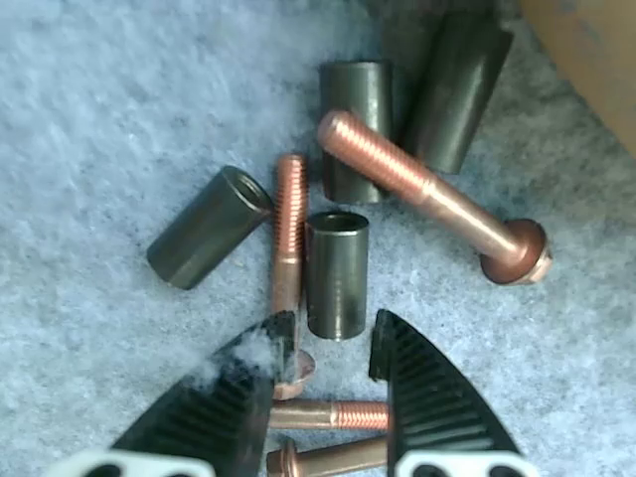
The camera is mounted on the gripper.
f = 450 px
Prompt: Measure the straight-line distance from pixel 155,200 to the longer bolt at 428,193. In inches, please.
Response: Looks like 3.1 inches.

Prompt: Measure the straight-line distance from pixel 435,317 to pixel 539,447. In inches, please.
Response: Looks like 2.7 inches.

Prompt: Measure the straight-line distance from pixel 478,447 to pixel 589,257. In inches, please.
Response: Looks like 3.3 inches.

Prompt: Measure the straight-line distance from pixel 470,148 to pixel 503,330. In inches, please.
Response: Looks like 2.4 inches.

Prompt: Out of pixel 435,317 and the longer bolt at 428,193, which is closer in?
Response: Closer: the longer bolt at 428,193

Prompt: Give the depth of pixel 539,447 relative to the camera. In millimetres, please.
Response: Maybe 165 millimetres.

